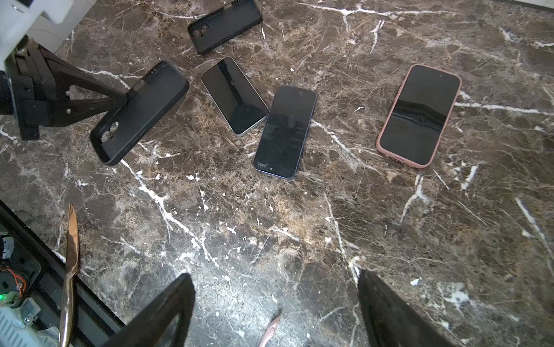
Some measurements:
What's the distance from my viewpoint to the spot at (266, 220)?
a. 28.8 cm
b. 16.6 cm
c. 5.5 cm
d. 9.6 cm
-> a. 28.8 cm
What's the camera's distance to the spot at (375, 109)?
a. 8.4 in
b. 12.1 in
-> b. 12.1 in
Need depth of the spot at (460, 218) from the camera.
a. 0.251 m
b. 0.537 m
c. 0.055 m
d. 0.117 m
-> a. 0.251 m
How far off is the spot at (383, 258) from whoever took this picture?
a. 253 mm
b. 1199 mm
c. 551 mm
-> a. 253 mm
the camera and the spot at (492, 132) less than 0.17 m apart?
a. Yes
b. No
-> b. No
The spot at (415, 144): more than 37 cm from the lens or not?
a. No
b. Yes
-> a. No
